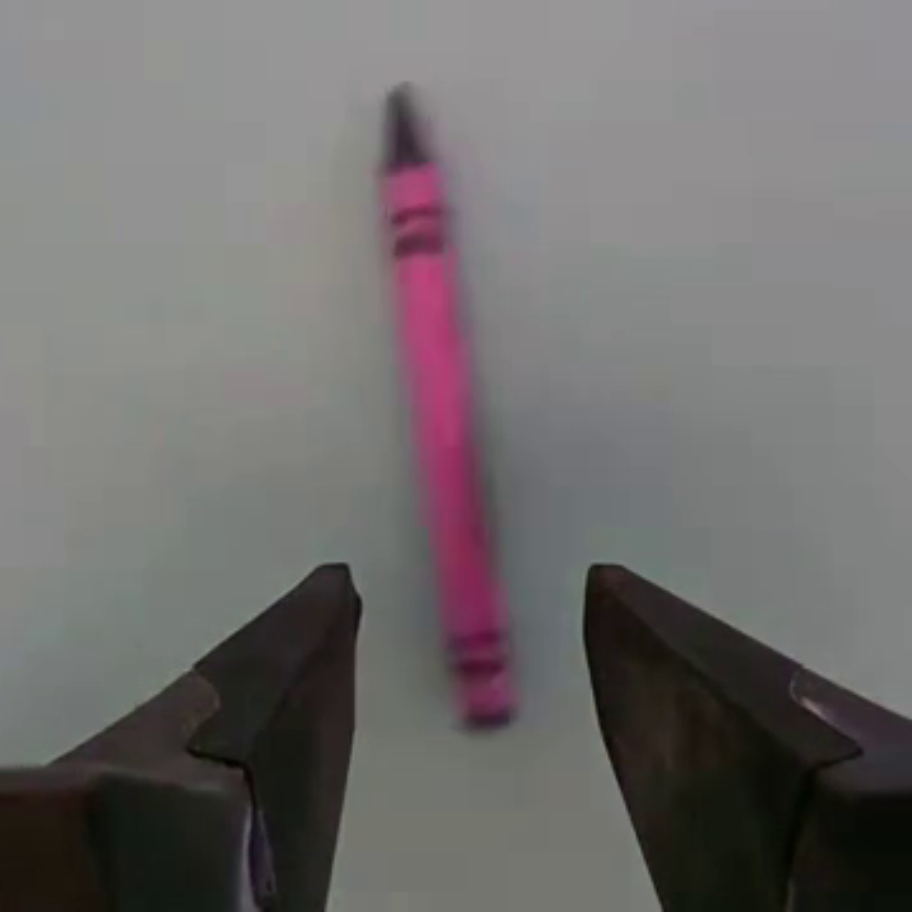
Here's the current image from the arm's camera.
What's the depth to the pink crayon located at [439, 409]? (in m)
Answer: Approximately 0.102 m.
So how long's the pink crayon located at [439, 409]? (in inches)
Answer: It's 3.2 in long.
